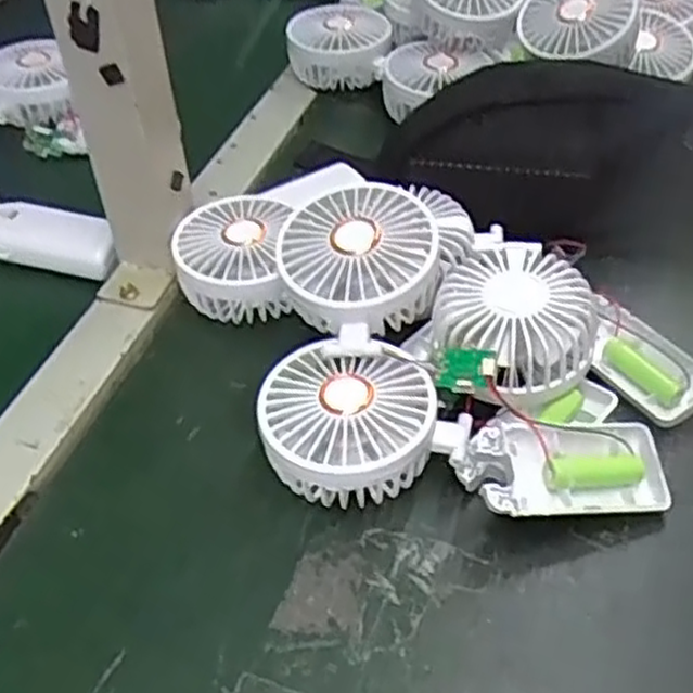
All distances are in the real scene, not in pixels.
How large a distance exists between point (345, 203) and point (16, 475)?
0.226 metres

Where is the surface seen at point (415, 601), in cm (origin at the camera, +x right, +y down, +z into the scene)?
(3.2, 11.6, 37.8)

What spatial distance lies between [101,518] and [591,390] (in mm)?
263

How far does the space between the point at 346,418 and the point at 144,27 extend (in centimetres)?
23.7

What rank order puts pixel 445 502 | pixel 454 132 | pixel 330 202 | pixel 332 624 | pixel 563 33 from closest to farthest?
pixel 332 624 < pixel 445 502 < pixel 330 202 < pixel 454 132 < pixel 563 33

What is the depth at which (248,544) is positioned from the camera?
405 millimetres

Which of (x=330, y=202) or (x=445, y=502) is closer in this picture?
(x=445, y=502)

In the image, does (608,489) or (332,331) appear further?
(332,331)

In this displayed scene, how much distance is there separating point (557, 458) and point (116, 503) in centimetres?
22.2

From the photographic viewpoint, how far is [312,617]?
1.236 feet

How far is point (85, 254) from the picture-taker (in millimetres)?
540

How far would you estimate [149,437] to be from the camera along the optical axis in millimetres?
463

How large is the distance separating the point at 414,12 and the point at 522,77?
140 mm

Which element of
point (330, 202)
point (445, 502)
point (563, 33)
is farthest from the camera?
point (563, 33)

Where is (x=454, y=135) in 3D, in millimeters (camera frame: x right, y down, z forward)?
(69, -135, 528)

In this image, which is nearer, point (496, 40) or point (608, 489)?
point (608, 489)

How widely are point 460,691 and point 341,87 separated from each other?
1.635 ft

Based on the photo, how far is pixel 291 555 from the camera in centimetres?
39.9

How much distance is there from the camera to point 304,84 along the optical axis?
0.700 meters

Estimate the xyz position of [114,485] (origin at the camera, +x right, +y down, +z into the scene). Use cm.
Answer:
(-12.1, 7.2, 43.7)

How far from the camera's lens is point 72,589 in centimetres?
39.3

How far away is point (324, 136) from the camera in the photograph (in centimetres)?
64.6

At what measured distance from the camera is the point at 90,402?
467mm
